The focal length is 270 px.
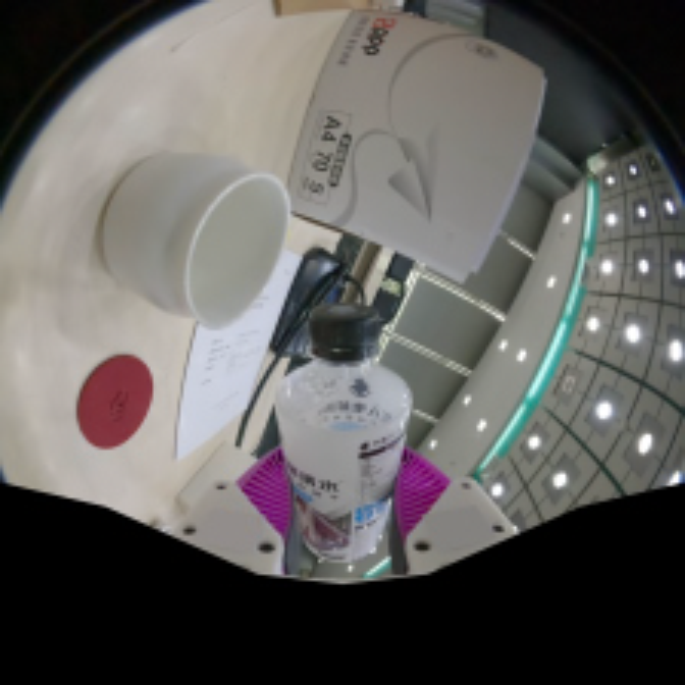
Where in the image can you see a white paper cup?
[203, 224]

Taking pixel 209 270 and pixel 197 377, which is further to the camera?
pixel 197 377

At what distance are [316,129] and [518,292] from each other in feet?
17.762

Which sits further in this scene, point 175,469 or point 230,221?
point 175,469

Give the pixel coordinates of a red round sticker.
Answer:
(117, 402)

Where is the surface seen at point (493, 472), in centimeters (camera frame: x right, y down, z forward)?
(189.8, 166.6, 268.4)

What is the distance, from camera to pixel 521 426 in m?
2.631

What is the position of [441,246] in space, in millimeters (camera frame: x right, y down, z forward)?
(95, -92, 236)

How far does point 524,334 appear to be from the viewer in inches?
138.66

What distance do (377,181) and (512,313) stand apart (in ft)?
16.943

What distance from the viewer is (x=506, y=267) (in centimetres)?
429.7

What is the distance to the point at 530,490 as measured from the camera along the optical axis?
181.9cm

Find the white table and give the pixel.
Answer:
(154,337)

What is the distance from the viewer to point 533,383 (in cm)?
277.9

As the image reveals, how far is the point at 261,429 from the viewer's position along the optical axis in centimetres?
66.0

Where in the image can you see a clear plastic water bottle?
(337,454)

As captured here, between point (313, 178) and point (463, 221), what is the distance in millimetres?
159

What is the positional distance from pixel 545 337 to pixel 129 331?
3.986m

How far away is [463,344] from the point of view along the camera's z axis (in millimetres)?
5005

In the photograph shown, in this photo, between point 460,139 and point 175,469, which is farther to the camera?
point 175,469

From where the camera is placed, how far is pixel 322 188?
0.814ft
